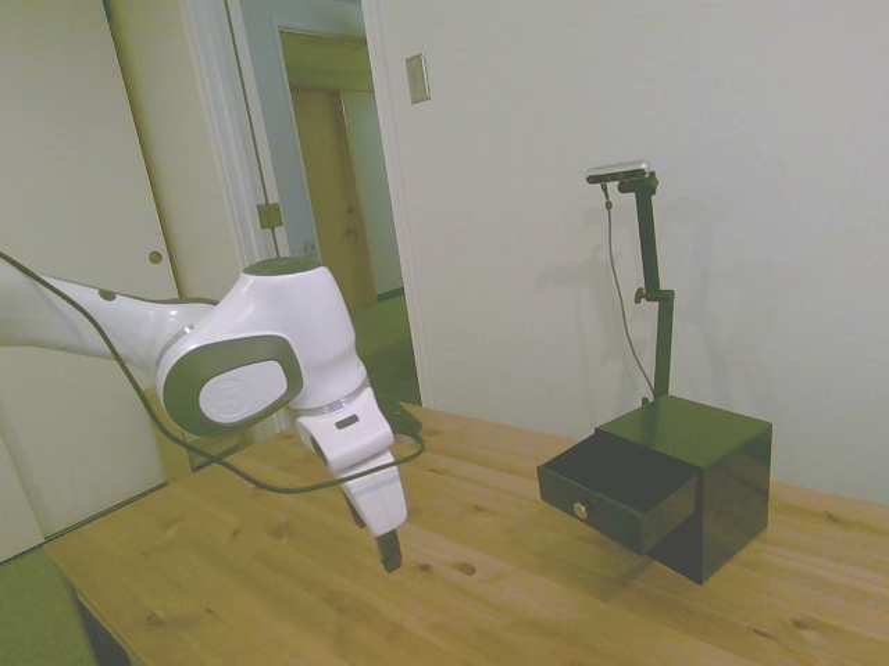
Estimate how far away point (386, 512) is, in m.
0.504
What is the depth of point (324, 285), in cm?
48.3
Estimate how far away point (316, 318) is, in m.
0.479
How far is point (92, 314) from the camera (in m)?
0.479
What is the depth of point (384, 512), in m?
0.502
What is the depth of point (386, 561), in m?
0.584
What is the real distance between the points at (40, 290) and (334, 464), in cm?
27.7
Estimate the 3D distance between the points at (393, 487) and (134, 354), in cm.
27.2
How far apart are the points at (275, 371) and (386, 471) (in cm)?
13.5
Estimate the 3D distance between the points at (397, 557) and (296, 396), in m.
0.230
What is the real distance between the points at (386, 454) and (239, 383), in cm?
14.6
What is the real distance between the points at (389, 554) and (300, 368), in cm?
23.9
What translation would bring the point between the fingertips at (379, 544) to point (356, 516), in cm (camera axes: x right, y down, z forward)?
-3.1, -2.5, 2.3
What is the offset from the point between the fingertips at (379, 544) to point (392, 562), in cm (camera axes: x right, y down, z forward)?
1.9, 0.1, -4.8
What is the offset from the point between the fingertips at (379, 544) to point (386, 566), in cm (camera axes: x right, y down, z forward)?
1.3, 0.5, -4.9
